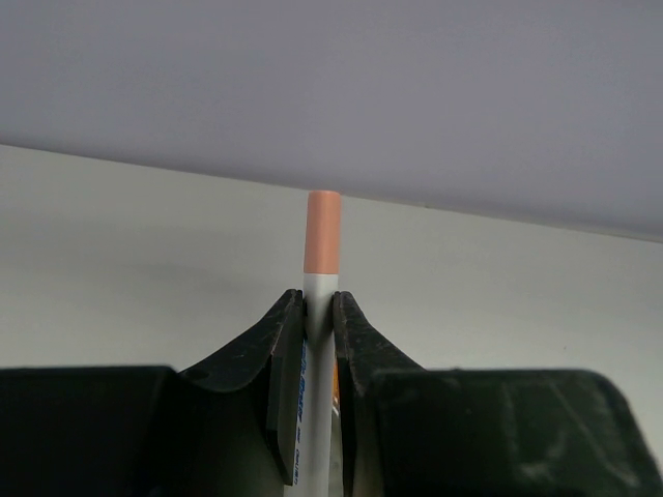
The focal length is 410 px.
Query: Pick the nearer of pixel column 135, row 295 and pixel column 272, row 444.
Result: It looks like pixel column 272, row 444 is nearer.
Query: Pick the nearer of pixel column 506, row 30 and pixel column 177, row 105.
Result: It looks like pixel column 506, row 30 is nearer.
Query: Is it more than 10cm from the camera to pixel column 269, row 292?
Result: yes
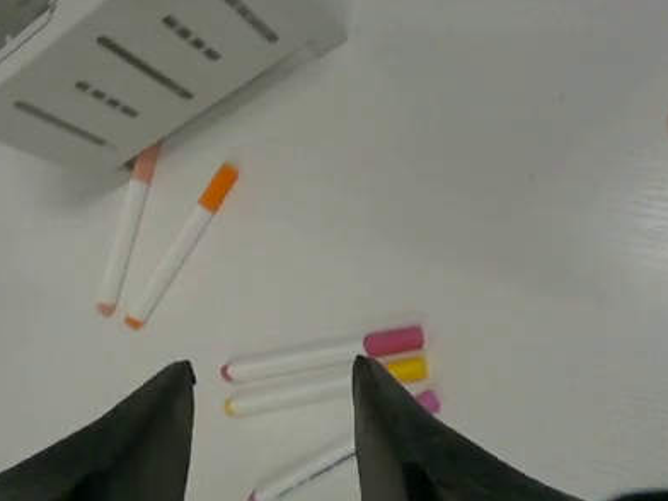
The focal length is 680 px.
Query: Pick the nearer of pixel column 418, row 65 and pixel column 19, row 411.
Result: It looks like pixel column 418, row 65 is nearer.
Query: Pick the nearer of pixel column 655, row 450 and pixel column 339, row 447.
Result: It looks like pixel column 655, row 450 is nearer.
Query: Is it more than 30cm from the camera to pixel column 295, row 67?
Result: yes
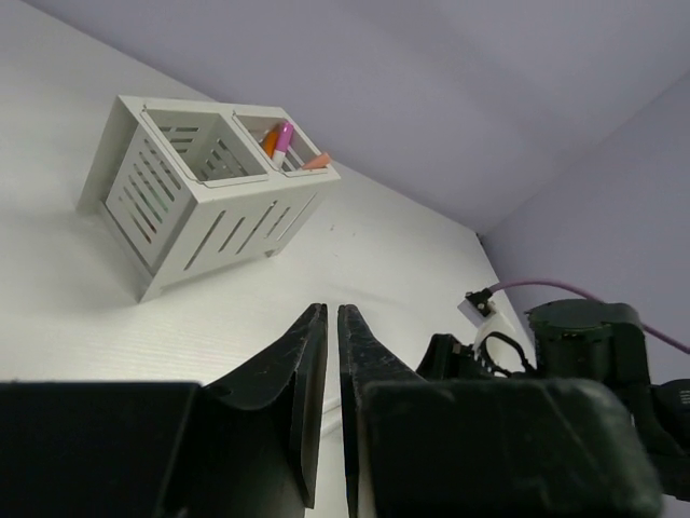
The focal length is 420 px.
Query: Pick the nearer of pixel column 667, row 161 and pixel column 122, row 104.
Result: It looks like pixel column 122, row 104 is nearer.
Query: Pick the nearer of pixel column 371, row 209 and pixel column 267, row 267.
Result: It looks like pixel column 267, row 267 is nearer.
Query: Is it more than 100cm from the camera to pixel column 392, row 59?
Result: no
